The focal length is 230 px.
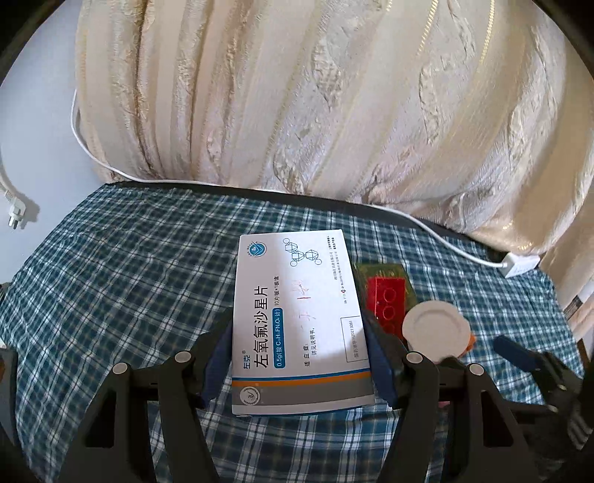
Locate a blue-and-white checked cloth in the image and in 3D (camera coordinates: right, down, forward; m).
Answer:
[123,282], at (-0.220, 0.039, 0.225)

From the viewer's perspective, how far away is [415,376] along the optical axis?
0.209 ft

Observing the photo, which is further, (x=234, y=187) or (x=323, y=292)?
(x=234, y=187)

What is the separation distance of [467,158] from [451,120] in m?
0.07

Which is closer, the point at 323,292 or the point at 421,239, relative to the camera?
the point at 323,292

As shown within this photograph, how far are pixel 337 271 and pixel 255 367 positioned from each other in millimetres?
64

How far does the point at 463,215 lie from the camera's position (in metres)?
0.33

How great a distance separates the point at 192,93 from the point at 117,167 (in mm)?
265

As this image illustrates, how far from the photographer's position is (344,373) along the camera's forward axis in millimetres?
88

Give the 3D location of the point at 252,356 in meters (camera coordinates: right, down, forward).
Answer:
(-0.020, 0.047, 0.094)

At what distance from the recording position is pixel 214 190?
1.340 ft

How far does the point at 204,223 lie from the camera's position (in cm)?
32.8

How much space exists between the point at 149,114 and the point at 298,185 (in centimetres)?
31.9

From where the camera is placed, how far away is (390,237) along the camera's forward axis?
1.169 ft

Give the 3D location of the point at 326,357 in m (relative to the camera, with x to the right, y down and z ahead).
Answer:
(0.013, 0.047, 0.094)

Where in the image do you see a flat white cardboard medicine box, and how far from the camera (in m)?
(297, 320), 0.105 m

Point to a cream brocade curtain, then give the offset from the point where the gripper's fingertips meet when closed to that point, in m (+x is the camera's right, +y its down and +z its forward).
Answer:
[334,104], offset (0.056, -0.260, 0.164)

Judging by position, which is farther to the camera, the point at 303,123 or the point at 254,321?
the point at 303,123

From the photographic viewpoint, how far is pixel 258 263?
0.12 m

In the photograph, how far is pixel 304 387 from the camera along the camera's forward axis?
3.36 inches
